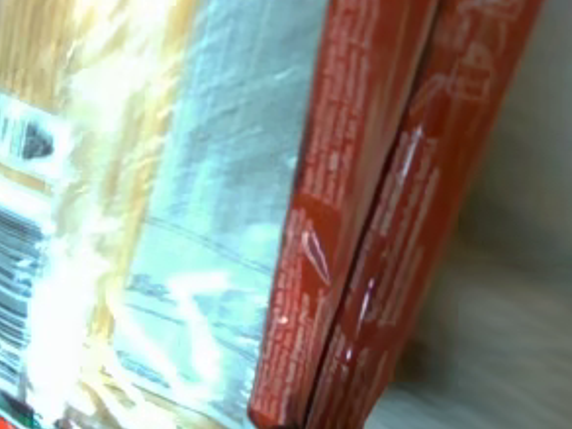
(1) Give me the range from the camera to the packet at pixel (157, 175). Measure in inches. A rough figure will do.
Solution: 4
(2) The packet at pixel (157, 175) to the spot at pixel (567, 204), how far (inches)? A rough figure will do.
Solution: 3
(3) Of the spot at pixel (337, 220) and the spot at pixel (551, 49), which one is farther from the camera?
Solution: spot at pixel (551, 49)
(4) The spot at pixel (337, 220) and the spot at pixel (551, 49): distance (inches)? A rough figure will do.
Solution: 2
(5) depth from camera for the spot at pixel (320, 281)
Measure in inches. A rough figure will do.
Solution: 3
(6) Given the spot at pixel (341, 241) and the spot at pixel (140, 265), return the one closer to the camera.
Solution: spot at pixel (341, 241)
